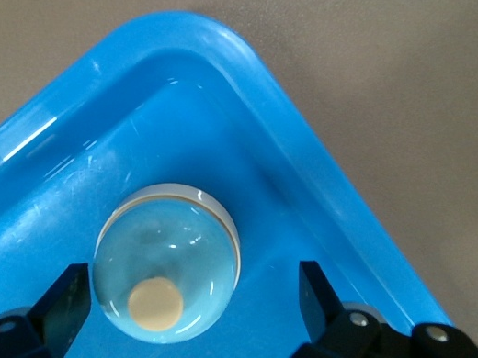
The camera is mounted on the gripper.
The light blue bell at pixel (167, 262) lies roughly 3.8cm from the fingertips.
